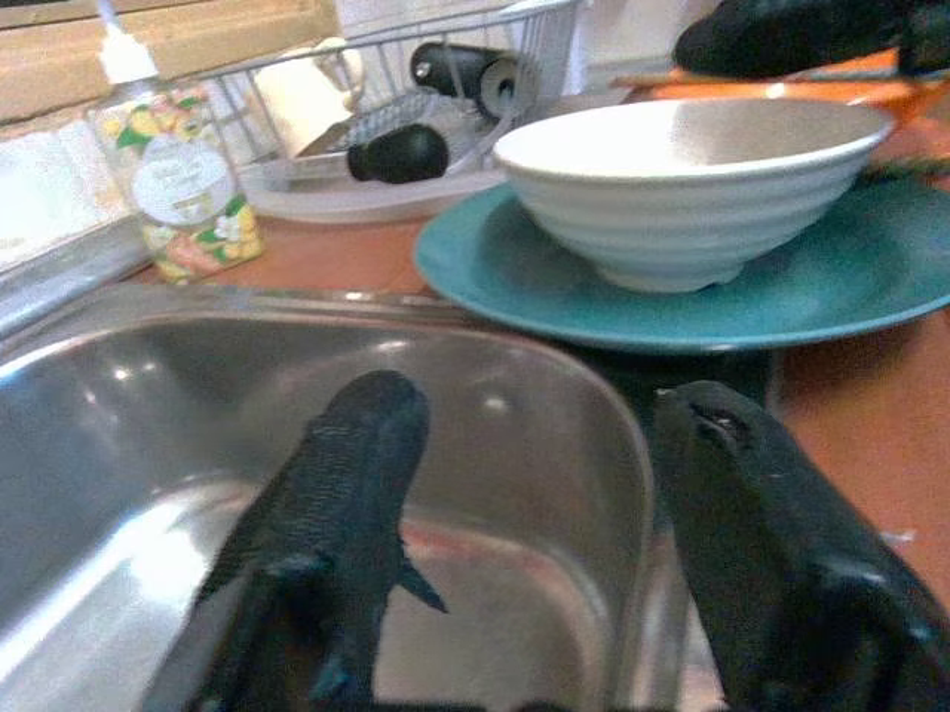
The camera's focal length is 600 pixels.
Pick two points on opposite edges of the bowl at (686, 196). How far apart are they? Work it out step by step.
Physical span ≈ 12.1 cm
Edge pixels: (515, 196), (840, 196)
Span in the image = 840 - 515 = 325 px
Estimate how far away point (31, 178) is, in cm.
41.7
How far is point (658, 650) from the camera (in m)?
0.143
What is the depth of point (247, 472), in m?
0.410
